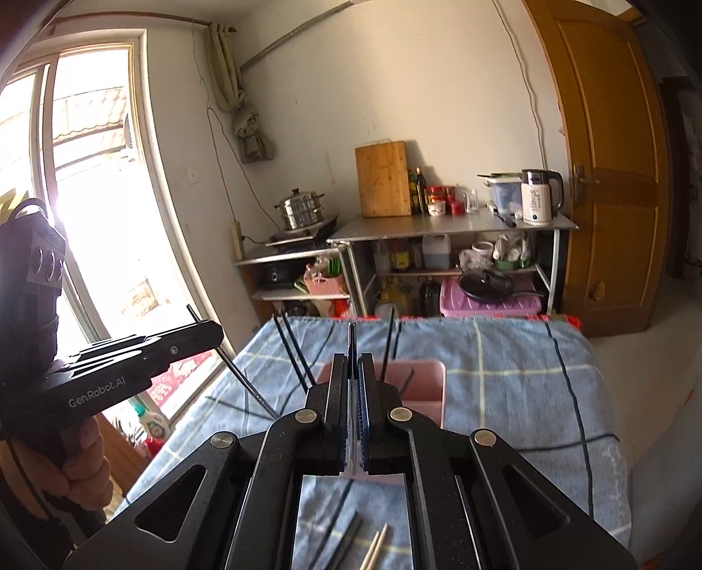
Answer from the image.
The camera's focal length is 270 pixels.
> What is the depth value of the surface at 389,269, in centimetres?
162.2 cm from the camera.
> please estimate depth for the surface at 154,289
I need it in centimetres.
The surface at 154,289 sits about 332.1 cm away.
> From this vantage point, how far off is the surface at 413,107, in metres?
I'd estimate 1.237 m.
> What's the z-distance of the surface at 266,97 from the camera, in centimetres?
Roughly 142.6 cm from the viewpoint.
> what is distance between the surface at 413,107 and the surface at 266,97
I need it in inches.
Around 38.8 in.
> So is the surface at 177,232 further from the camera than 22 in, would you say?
yes
